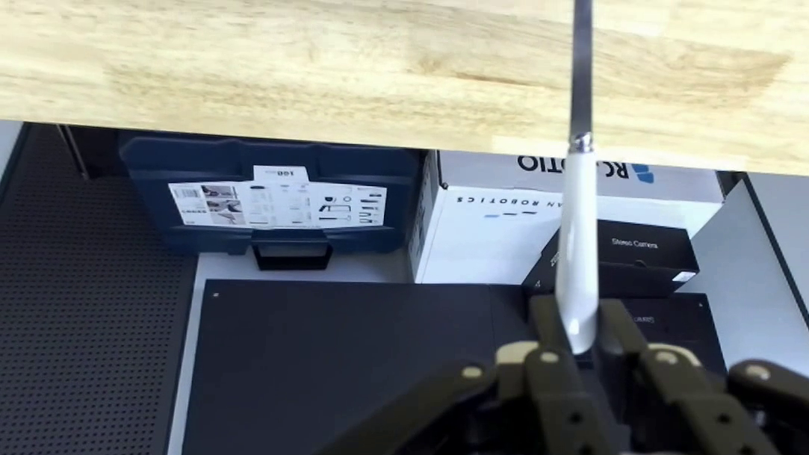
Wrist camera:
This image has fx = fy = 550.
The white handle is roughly 11 mm across.
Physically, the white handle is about 59 mm in length.
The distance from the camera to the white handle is 160 mm.
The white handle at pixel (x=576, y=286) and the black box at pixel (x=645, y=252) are 662 mm apart.
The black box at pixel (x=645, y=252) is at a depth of 787 mm.
